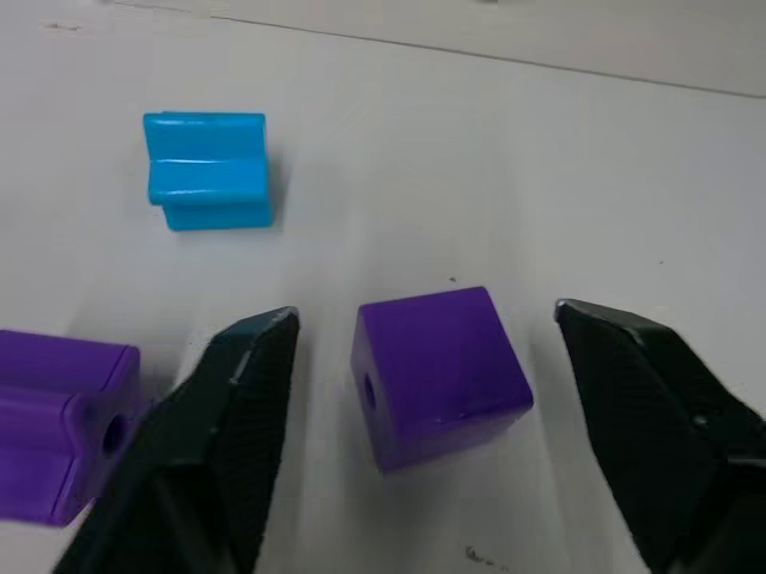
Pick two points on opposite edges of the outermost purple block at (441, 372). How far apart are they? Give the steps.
Real size ≈ 3.6 cm
Opposite edges: (359, 393), (515, 354)
Apparent size = √((515 - 359)² + (393 - 354)²) = 161 px
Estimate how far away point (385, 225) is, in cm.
14.9
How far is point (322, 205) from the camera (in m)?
0.151
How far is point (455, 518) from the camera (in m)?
0.103
